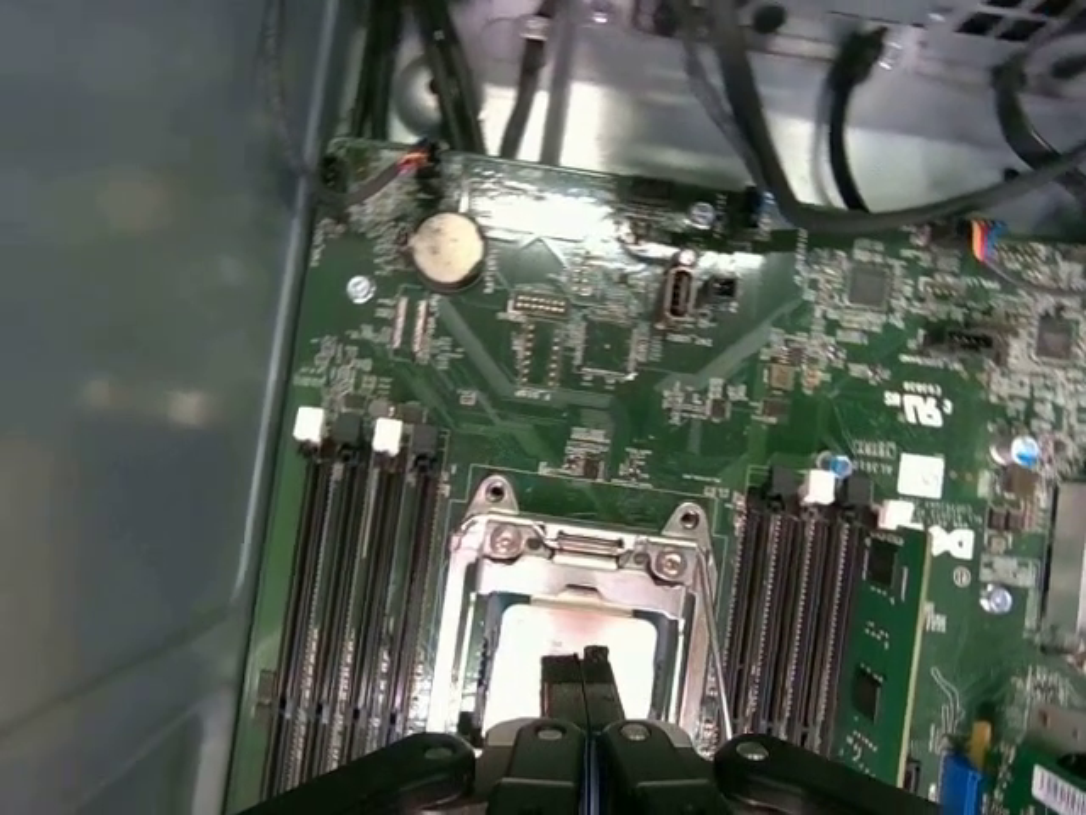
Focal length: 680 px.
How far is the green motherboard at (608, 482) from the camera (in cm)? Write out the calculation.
True span ≈ 22.8 cm
Opposite edges: (276, 482), (1060, 484)
Span in the image = sqrt((1060 - 276)^2 + (484 - 482)^2) = 784 px
Depth = focal length * true span / span in the image = 680 * 22.8 / 784 = 19.8 cm
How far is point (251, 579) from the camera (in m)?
0.186
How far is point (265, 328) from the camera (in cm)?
17.7
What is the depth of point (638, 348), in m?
0.195
